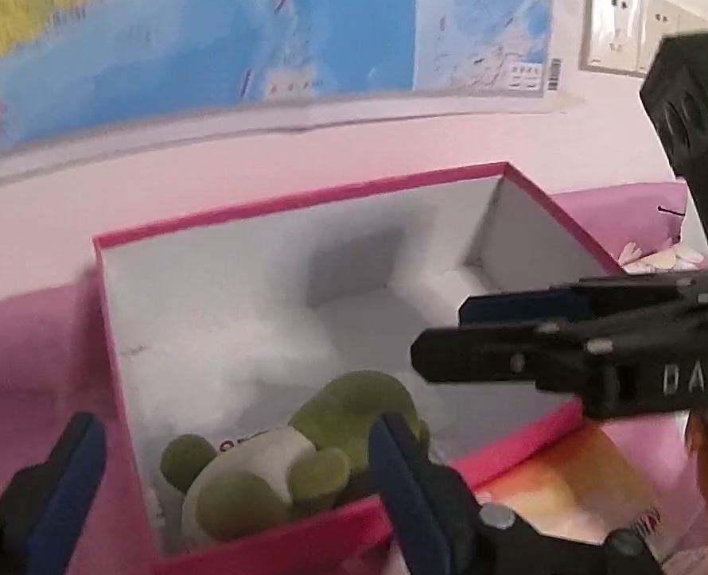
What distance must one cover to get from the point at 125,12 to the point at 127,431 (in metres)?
0.21

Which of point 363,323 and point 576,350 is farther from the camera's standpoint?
point 363,323

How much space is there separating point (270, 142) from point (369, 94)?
73mm

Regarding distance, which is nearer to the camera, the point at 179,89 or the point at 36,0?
the point at 36,0

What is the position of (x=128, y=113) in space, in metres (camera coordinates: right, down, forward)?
(-0.122, -0.100, 0.241)

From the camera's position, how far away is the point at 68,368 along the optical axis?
0.886 feet

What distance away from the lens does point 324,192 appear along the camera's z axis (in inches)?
11.08

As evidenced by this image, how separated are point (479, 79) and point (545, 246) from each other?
0.13 meters

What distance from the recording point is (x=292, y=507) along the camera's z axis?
16.8cm

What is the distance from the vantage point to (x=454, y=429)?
27.4cm

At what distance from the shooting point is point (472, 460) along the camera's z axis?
165 millimetres

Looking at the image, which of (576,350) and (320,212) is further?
(320,212)

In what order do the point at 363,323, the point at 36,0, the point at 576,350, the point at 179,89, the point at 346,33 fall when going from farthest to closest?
the point at 363,323, the point at 346,33, the point at 179,89, the point at 36,0, the point at 576,350

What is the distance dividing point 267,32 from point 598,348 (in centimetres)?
23.5

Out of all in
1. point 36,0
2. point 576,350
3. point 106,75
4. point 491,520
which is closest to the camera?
point 491,520

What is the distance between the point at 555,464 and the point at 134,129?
0.28 meters

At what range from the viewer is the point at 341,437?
197 millimetres

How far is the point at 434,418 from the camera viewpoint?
0.28m

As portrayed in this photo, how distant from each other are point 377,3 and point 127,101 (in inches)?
6.35

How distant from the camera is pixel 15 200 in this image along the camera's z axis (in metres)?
0.23

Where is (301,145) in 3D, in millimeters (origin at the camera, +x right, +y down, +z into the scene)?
(-31, -91, 304)

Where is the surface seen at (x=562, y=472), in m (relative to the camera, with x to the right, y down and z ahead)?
(0.105, 0.085, 0.209)

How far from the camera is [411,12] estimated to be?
278mm
